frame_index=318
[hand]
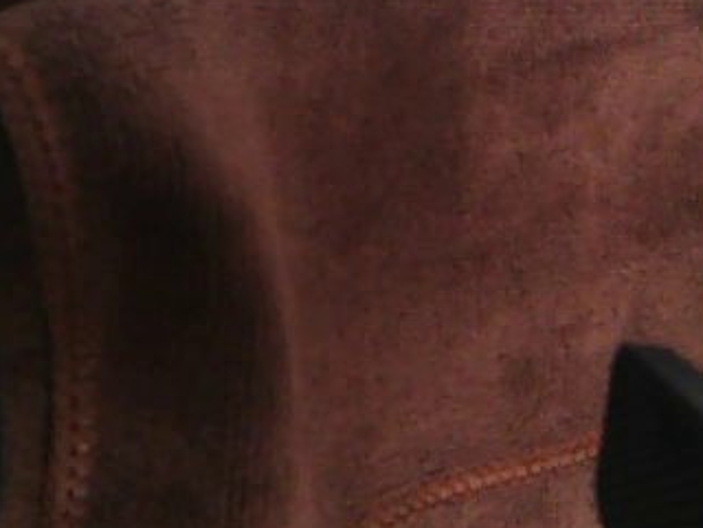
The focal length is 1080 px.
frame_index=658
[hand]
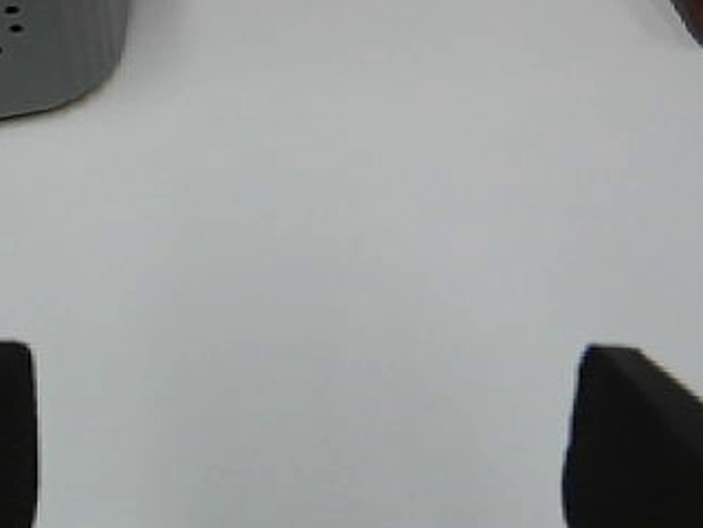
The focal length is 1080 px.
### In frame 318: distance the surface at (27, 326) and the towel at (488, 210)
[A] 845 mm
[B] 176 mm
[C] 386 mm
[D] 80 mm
D

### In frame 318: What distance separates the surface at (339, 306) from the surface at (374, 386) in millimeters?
16 mm

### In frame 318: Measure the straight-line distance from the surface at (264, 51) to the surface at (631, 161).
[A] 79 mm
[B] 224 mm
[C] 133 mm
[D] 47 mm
A

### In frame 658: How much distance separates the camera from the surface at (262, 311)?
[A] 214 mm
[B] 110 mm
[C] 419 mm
C

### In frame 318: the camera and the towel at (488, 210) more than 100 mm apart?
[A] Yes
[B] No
A

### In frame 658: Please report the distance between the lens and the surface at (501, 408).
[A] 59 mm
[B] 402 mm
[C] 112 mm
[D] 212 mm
B

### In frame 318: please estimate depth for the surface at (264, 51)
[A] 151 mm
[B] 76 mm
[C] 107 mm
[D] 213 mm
A

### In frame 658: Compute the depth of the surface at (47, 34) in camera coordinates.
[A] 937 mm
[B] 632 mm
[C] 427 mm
C

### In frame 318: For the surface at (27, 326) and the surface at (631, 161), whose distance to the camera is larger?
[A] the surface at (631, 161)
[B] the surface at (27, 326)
A

